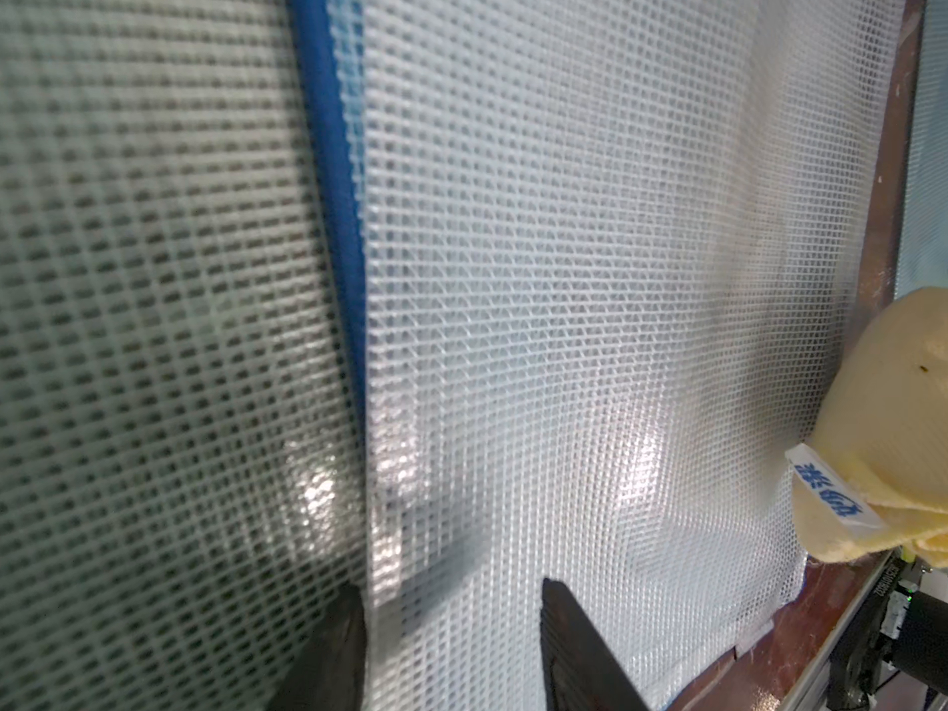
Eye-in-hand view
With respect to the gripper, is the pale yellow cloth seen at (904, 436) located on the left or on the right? right
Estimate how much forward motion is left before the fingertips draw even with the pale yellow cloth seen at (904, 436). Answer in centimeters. 6.8 centimetres
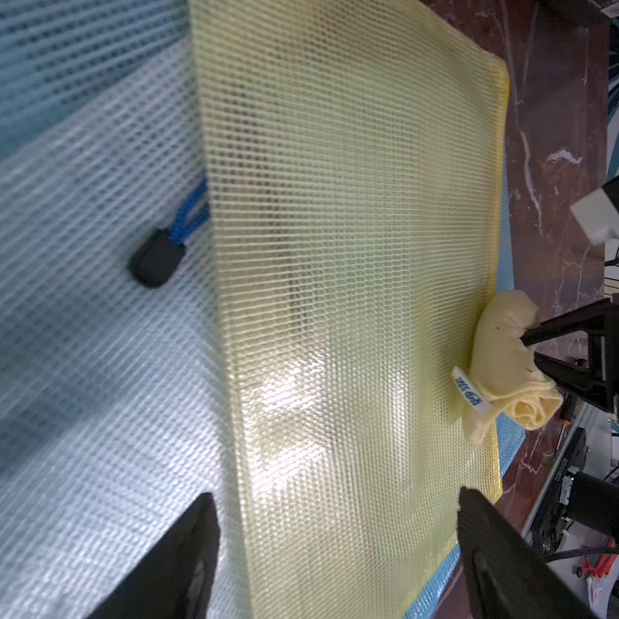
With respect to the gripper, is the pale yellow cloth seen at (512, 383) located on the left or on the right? right
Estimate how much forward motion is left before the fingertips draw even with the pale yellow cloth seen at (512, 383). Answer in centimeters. 11.7 centimetres
